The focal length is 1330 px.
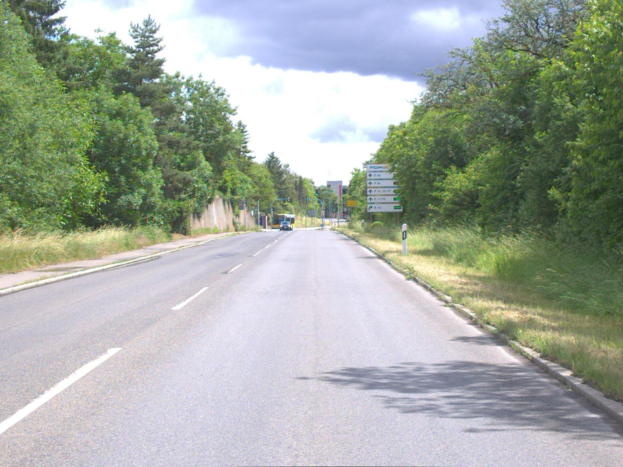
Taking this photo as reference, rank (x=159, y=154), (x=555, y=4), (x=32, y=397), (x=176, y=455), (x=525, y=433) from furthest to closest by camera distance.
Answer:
(x=159, y=154) > (x=555, y=4) > (x=32, y=397) > (x=525, y=433) > (x=176, y=455)

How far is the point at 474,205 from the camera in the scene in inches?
2296

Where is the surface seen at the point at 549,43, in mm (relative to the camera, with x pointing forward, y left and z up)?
(42802, -7644, 6084)

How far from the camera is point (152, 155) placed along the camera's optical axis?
211 feet

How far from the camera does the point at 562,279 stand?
22.9 meters

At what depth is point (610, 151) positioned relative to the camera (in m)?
27.0

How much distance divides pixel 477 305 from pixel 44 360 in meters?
8.21

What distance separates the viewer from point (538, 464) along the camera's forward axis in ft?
26.8

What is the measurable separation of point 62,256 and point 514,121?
50.4ft

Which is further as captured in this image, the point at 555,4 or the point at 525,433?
the point at 555,4

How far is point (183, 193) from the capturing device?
262 ft

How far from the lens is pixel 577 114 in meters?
35.1

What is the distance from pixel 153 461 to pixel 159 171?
5712 centimetres

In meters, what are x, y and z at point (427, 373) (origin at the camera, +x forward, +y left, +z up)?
(12.90, -1.12, -1.35)

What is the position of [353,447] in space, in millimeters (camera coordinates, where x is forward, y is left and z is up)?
(8598, -269, -1371)

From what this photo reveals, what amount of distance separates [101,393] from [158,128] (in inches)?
2142

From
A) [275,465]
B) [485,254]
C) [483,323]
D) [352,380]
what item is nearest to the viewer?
[275,465]

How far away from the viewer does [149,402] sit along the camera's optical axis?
1073 centimetres

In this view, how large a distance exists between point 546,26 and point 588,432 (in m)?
35.8

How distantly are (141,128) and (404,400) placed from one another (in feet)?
176

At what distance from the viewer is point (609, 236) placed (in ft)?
96.8

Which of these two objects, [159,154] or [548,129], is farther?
[159,154]
